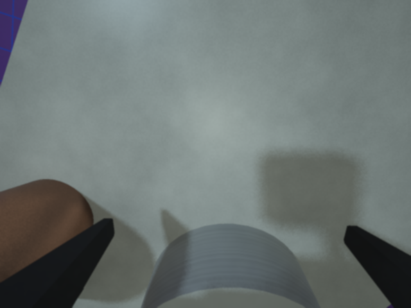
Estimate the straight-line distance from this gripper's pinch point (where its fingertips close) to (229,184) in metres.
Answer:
0.04

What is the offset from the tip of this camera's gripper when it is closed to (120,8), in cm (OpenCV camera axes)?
(-5.4, -11.0, 0.8)

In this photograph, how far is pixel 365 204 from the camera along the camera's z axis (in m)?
0.13

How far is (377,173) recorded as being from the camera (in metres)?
0.13

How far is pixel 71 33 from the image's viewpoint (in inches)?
4.38

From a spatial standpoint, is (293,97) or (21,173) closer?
(293,97)

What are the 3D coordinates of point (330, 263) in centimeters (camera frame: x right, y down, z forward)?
(8.8, 7.8, 14.8)

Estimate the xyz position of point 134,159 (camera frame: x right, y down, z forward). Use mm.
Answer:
(-45, 3, 131)

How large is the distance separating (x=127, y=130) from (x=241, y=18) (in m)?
0.09

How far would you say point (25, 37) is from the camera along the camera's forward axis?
0.11 metres

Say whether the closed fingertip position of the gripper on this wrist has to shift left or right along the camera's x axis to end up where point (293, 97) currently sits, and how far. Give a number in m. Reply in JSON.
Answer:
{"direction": "right", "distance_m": 0.038}

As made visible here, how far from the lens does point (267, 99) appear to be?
117 millimetres

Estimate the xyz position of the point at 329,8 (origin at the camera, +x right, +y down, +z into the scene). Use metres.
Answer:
(0.061, -0.072, 0.103)

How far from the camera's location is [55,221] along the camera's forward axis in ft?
0.36

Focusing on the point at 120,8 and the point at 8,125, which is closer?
the point at 120,8

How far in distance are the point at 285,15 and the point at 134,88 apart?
0.287ft

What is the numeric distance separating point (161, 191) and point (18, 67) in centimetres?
10.7

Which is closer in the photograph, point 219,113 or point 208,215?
point 219,113

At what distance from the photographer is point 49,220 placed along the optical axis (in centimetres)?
10.7

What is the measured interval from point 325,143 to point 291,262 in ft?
0.25

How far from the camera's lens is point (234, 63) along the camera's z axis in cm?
11.2

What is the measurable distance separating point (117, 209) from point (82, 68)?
0.09 m

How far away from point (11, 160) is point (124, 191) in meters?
0.07

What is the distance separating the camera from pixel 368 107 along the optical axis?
0.381ft
